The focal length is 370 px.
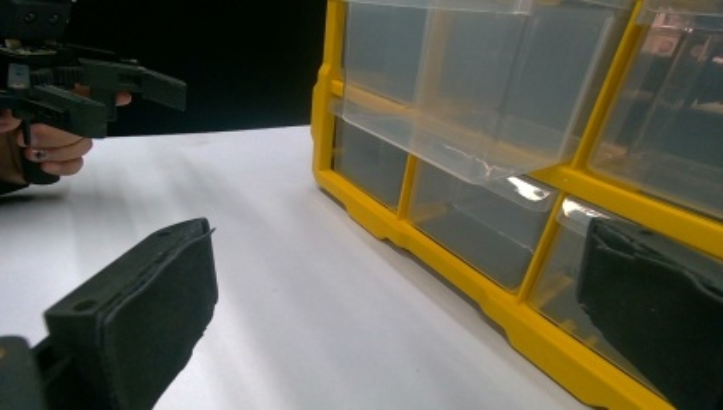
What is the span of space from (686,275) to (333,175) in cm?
34.8

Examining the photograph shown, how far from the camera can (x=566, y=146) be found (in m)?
0.196

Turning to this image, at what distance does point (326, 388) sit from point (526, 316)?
132mm

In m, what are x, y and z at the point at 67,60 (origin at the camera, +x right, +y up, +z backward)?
(-0.232, 0.114, -0.291)

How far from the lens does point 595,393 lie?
0.204 metres

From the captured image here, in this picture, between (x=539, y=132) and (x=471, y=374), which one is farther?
(x=471, y=374)

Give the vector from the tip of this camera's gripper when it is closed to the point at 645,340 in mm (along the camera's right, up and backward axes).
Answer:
(46, -20, 41)

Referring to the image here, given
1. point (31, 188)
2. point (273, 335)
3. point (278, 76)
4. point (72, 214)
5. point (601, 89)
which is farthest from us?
point (278, 76)

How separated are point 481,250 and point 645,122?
128 mm

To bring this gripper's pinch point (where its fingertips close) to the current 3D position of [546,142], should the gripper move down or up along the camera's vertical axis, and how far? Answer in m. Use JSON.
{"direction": "up", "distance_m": 0.040}

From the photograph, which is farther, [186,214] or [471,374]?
[186,214]

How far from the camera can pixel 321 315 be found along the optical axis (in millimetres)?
249

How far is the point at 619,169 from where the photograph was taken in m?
0.185

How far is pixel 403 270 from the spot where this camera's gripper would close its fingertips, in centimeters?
19.9

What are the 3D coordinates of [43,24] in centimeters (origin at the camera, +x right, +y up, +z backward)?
(-24.3, 13.8, -28.3)

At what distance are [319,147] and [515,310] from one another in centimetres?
24.8

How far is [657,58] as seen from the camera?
166 millimetres

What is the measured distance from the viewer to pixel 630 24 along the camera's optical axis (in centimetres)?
16.8

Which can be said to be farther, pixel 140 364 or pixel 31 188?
pixel 31 188

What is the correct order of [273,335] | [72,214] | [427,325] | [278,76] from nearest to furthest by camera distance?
[273,335], [427,325], [72,214], [278,76]

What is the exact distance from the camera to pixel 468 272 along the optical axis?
272mm

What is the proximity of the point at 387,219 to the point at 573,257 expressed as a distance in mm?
154

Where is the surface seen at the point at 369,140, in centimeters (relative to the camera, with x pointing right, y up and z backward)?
(0.8, 6.0, -35.3)

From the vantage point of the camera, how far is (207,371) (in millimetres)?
201

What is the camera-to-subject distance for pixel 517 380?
0.220 m

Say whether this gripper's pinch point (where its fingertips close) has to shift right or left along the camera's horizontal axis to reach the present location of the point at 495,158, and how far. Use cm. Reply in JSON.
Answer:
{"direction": "right", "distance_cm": 6.1}

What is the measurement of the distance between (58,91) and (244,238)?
161mm
